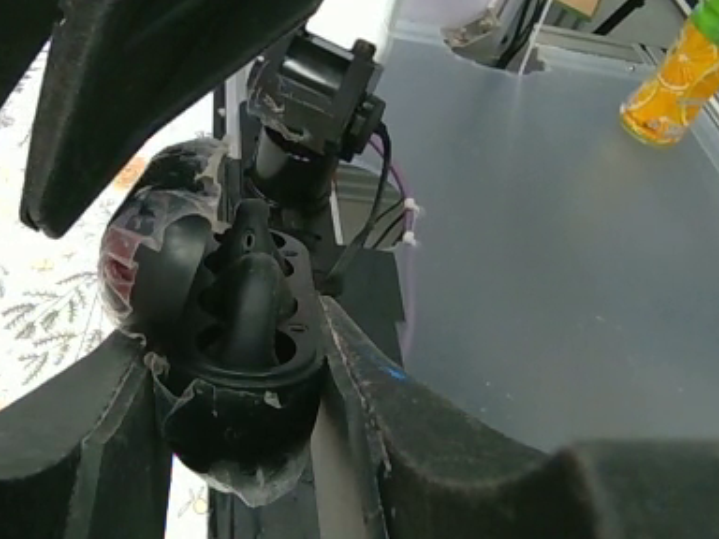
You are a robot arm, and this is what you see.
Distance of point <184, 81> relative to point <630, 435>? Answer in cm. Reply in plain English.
It's about 47.1 cm.

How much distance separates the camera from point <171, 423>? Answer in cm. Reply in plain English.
8.2 cm, roughly.

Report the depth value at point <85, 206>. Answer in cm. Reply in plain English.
Somewhere near 13.1 cm.

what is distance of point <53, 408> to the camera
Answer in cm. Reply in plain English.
Somewhere near 8.3 cm.

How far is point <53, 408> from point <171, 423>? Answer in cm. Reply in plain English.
Somewhere around 1.5 cm.

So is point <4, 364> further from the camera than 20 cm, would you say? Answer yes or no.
Yes

